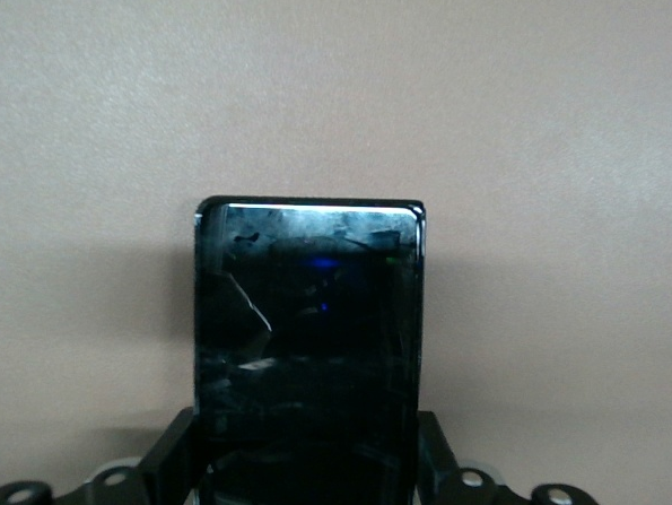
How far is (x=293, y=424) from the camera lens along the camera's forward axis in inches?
5.37

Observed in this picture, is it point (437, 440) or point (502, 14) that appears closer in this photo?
point (437, 440)

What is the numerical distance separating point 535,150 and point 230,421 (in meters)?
0.145

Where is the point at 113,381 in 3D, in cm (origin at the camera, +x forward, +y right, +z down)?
(14.3, -7.4, 4.3)

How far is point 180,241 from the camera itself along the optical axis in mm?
144

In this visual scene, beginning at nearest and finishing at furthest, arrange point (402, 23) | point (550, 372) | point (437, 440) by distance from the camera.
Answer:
point (437, 440) < point (402, 23) < point (550, 372)

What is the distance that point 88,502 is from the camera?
0.331ft

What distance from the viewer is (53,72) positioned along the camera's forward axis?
0.133 m

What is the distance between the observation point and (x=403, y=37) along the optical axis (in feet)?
0.498

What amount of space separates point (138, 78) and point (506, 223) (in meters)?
0.137

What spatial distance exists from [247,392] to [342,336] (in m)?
0.035

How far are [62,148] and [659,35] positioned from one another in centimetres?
21.8

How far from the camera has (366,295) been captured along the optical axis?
13.7 cm

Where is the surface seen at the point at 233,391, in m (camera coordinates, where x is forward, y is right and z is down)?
(0.136, -0.032, 0.044)

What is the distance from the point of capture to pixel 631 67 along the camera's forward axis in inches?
6.66

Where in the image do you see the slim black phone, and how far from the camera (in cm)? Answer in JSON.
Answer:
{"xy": [310, 348], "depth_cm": 13.7}

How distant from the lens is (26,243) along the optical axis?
0.136 meters
